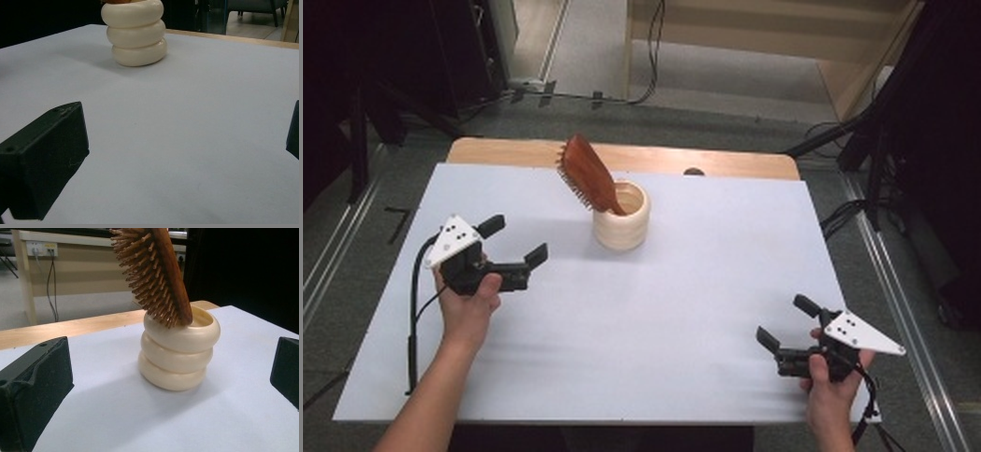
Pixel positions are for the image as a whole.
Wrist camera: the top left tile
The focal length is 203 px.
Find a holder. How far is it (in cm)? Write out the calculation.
Location: (134, 35)
Edges: (106, 33), (164, 33)
Apparent size = 164 − 106 = 58 px
Actual size ≈ 9.7 cm
Distance from the camera = focal length × actual size / apparent size = 203 × 9.7 / 58 = 33.9 cm
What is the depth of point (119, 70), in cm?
35.4
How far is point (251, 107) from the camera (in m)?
0.233
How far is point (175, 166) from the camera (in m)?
0.175
